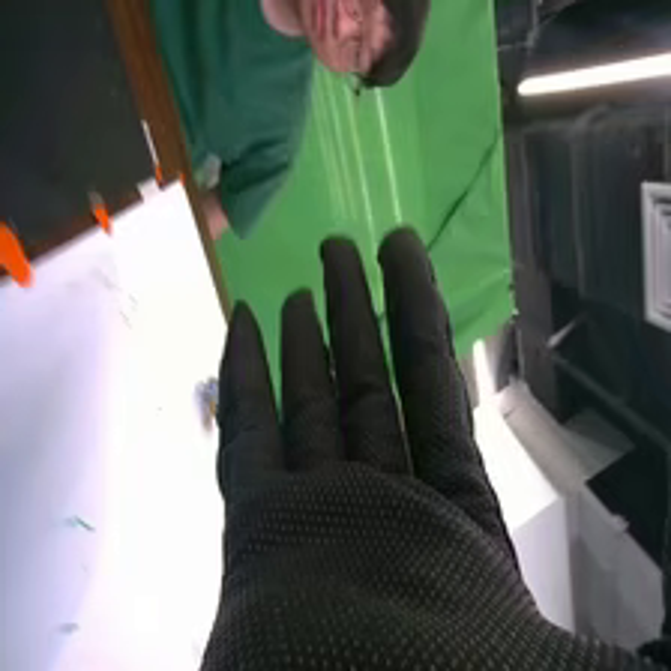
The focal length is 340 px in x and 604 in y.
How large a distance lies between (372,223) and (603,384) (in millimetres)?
1527

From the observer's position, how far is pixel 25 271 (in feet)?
0.53

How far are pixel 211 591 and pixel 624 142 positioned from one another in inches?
71.03

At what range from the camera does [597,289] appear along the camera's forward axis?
1647mm

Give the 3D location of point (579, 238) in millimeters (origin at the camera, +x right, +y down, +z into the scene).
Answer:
(1194, -265, 1666)

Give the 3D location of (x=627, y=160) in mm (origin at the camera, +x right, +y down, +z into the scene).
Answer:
(1199, -404, 1394)

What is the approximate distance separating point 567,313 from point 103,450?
2245 mm

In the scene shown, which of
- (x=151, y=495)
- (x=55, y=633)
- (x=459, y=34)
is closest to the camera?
(x=55, y=633)

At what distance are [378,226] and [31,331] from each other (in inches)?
43.21

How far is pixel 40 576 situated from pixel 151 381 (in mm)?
111

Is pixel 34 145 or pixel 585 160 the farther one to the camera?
pixel 585 160

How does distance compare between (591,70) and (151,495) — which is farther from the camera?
(591,70)

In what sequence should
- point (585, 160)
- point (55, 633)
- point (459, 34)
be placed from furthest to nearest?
point (585, 160) > point (459, 34) > point (55, 633)

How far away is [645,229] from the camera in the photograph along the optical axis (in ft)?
4.50

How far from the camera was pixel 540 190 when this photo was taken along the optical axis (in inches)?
71.21

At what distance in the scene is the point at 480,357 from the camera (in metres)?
2.30

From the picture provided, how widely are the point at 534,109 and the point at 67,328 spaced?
205.0 cm

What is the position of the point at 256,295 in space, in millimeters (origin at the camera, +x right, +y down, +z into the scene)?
(-283, -73, 1155)

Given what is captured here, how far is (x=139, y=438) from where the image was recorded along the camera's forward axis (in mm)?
215

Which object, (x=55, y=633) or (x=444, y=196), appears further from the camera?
(x=444, y=196)

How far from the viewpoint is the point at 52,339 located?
0.17 meters

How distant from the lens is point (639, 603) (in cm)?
177.8

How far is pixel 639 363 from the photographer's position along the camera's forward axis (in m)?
1.62
